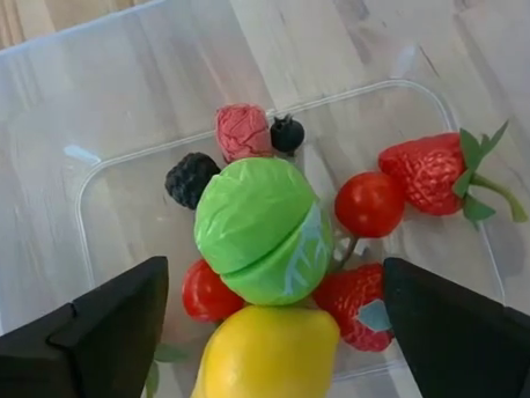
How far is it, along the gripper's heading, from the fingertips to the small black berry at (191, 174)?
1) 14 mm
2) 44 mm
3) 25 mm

2)

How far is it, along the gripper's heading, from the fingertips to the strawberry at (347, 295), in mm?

16 mm

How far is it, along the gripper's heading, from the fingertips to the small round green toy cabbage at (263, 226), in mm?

8 mm

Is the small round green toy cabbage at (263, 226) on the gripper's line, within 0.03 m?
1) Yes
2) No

1)

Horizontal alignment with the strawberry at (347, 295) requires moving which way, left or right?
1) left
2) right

2)

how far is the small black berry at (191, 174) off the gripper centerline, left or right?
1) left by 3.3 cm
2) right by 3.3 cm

1)

